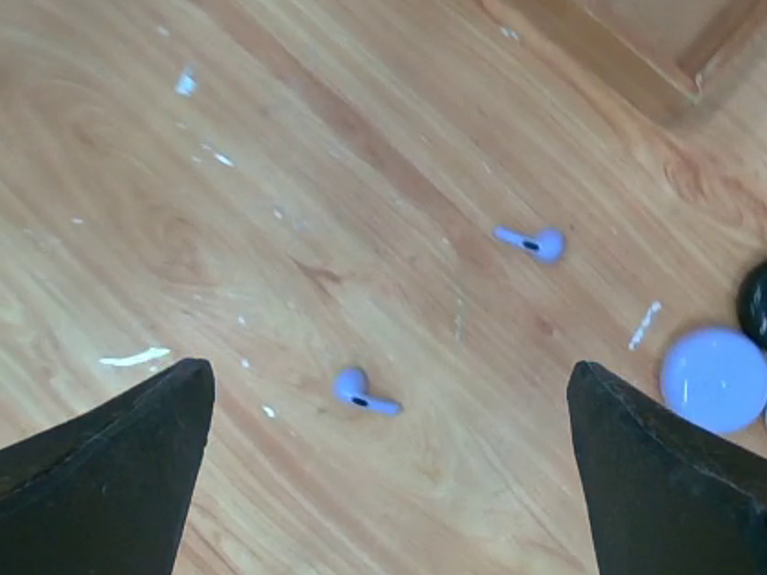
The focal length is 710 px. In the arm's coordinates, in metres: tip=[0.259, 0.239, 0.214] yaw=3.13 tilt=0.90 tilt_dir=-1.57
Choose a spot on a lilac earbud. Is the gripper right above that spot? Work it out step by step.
Lilac earbud: at (348, 383)
Going straight down, the gripper lands at: (413, 343)
Gap right in the picture: about -0.031 m
Gap up in the picture: about -0.018 m
Picture right, in the arm's axes = (cos(yaw), sin(yaw)) = (cos(3.13), sin(3.13)) = (-1.000, 0.012)
Picture up, in the arm's axes = (-sin(yaw), cos(yaw)) = (-0.012, -1.000)
Move = gap right * picture right + gap up * picture up = -0.031 * (-1.000, 0.012) + (-0.018) * (-0.012, -1.000) = (0.031, 0.018) m
Goal = tip + move = (0.259, 0.239) + (0.031, 0.018) = (0.290, 0.257) m
Distance to move = sqrt(0.031^2 + 0.018^2) = 0.036 m
Lined up (within 0.02 m)? 0.036 >= 0.02, so no
